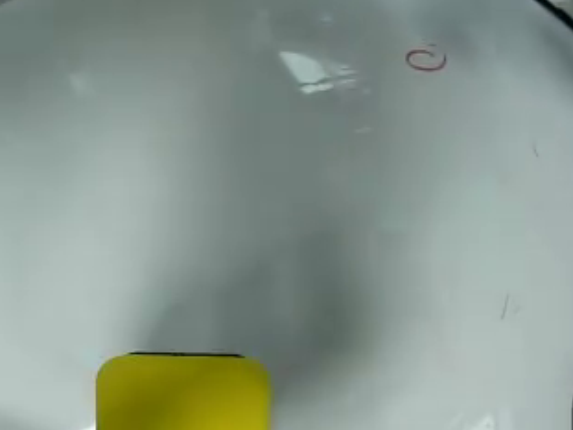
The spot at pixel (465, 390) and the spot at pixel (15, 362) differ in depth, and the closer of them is the spot at pixel (15, 362).
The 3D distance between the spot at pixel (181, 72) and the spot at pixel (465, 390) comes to twenty-two centimetres.
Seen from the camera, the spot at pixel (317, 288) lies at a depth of seventeen centimetres.
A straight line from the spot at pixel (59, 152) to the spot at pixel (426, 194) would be nineteen centimetres long.
